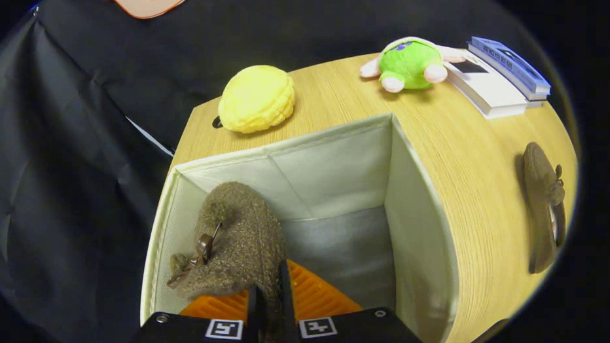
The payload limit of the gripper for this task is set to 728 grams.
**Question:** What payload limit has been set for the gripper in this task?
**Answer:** The payload limit of the gripper is set to 728 grams.

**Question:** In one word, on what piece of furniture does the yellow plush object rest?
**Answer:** Table

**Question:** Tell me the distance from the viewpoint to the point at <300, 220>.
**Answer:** 10.5 inches

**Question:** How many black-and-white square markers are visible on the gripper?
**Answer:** There are two black-and-white square markers on the gripper.

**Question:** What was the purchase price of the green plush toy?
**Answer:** The photo cannot show its price.

